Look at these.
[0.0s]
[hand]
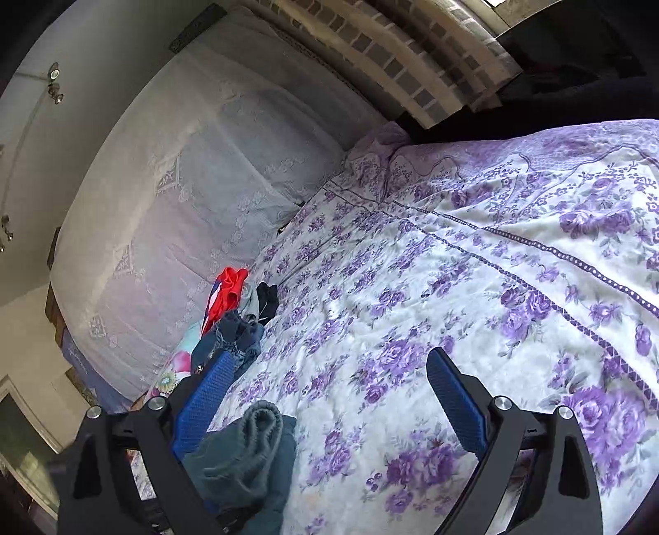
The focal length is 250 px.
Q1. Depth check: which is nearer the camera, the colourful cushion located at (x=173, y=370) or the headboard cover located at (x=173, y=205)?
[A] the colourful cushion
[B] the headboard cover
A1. [A] the colourful cushion

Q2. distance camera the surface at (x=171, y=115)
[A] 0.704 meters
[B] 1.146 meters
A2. [A] 0.704 meters

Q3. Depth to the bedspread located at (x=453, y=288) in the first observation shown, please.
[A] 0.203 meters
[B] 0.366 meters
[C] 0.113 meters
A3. [A] 0.203 meters

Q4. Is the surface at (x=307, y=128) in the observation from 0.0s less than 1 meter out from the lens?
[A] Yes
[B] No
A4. [A] Yes

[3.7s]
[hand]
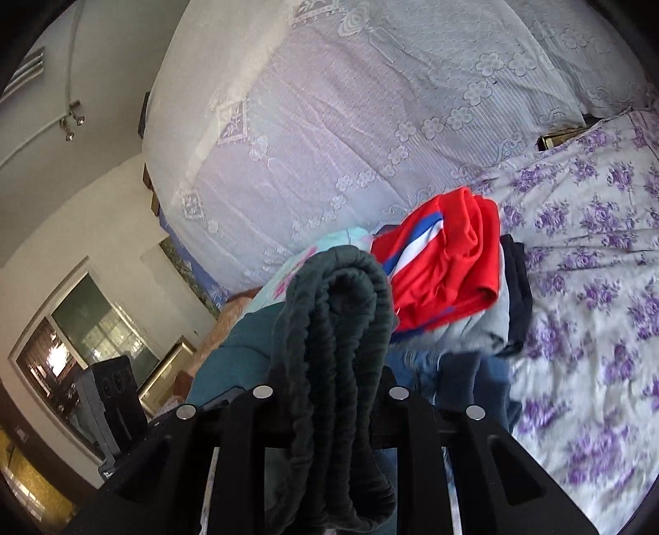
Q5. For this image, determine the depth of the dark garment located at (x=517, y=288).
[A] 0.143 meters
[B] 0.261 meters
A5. [B] 0.261 meters

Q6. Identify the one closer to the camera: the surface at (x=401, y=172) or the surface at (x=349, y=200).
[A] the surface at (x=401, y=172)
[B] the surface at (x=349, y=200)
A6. [A] the surface at (x=401, y=172)

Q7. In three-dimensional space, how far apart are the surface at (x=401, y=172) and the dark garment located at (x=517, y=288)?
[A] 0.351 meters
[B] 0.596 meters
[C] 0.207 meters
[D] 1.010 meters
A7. [A] 0.351 meters

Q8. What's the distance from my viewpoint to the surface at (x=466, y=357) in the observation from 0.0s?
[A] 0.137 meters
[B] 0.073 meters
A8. [A] 0.137 meters

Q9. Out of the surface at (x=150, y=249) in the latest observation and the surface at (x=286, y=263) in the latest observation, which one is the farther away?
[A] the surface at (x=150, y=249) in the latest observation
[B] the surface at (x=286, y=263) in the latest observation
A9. [A] the surface at (x=150, y=249) in the latest observation

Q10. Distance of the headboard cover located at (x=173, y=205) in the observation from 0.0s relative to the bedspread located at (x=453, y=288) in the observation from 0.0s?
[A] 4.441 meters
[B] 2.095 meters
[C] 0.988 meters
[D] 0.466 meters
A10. [C] 0.988 meters

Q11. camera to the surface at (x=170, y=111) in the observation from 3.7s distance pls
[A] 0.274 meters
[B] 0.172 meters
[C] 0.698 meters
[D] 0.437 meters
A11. [C] 0.698 meters

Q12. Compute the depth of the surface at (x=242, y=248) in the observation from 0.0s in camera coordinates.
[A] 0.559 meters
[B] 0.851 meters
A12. [B] 0.851 meters

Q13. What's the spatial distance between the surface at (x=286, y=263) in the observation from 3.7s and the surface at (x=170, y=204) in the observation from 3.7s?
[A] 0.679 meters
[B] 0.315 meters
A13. [A] 0.679 meters

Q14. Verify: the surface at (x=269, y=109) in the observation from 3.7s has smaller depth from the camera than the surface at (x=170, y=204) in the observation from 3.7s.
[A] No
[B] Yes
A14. [B] Yes

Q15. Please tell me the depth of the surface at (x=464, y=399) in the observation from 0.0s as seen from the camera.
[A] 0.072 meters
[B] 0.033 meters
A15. [A] 0.072 meters

